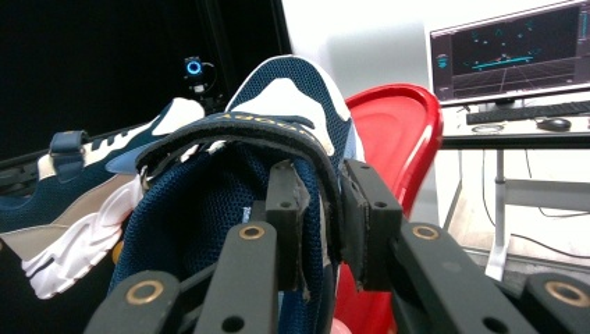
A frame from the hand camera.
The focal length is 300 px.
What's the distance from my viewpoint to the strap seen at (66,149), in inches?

9.7 in

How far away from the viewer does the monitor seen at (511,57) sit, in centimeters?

127.2 cm

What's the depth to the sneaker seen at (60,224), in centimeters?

25.2 cm

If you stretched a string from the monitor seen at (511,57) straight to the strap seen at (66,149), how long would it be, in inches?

62.2 in

